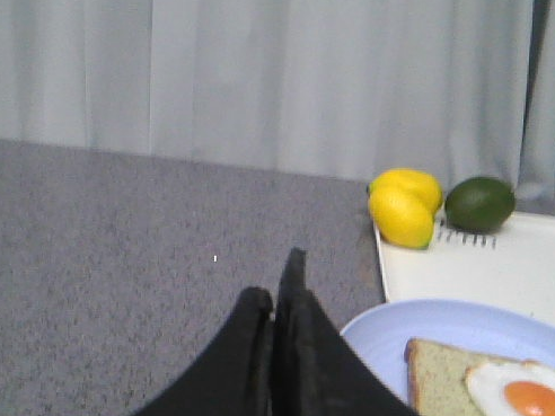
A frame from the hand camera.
Q: Compute the depth of the plate at pixel 417,322 in camera coordinates. In millimeters, please. No need to be exact. Use a full sentence.
A: The distance from the camera to the plate at pixel 417,322 is 450 millimetres.
Q: Quick check: how far is the plate at pixel 417,322 from the surface at 522,220 (millimeters)? No need to be exact. Use a full sentence.
A: The plate at pixel 417,322 and the surface at 522,220 sit about 319 millimetres from each other.
Q: How much more depth does the surface at 387,12 have than the surface at 28,352 (millimeters)? No need to be exact. Use a full sentence.
A: The extra depth of the surface at 387,12 over the surface at 28,352 is 285 millimetres.
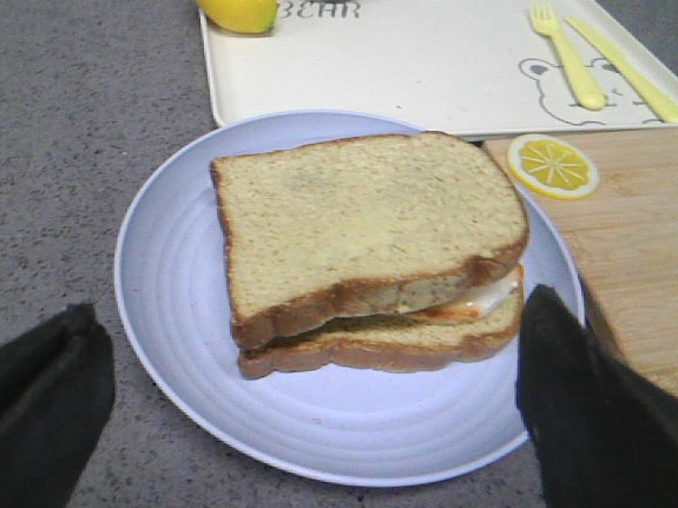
Q: Compute the depth of the plate at pixel 176,309 in camera coordinates. In millimeters, please. No need to be exact. Use a full sentence.
A: The distance from the camera to the plate at pixel 176,309 is 276 millimetres.
Q: Quick check: how far is the plate at pixel 176,309 from the bread at pixel 360,222 (millimeters)? No need to be exact. Use a full sentence.
A: The plate at pixel 176,309 and the bread at pixel 360,222 sit about 97 millimetres from each other.
Q: How much more depth does the surface at 500,487 have than the surface at 620,436 (millimeters)? No need to be exact. Use a full sentence.
A: The extra depth of the surface at 500,487 over the surface at 620,436 is 174 millimetres.
